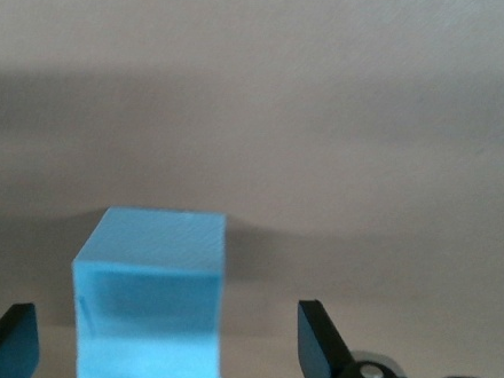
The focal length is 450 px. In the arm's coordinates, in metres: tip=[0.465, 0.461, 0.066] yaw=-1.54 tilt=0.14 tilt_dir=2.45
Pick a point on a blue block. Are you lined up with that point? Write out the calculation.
Blue block: pixel (150, 267)
Where the gripper would land: (170, 302)
Gap right in the picture: about -0.008 m
Gap up in the picture: about 0.013 m
Picture right, in the arm's axes = (cos(yaw), sin(yaw)) = (cos(-1.54), sin(-1.54)) = (0.031, -1.000)
Picture up, in the arm's axes = (-sin(yaw), cos(yaw)) = (1.000, 0.031)
Move = gap right * picture right + gap up * picture up = -0.008 * (0.031, -1.000) + 0.013 * (1.000, 0.031) = (0.013, 0.008) m
Goal = tip + move = (0.465, 0.461) + (0.013, 0.008) = (0.478, 0.469) m
Length of the move = sqrt(0.013^2 + 0.008^2) = 0.015 m
Lined up (within 0.02 m)? 0.015 < 0.02, so yes
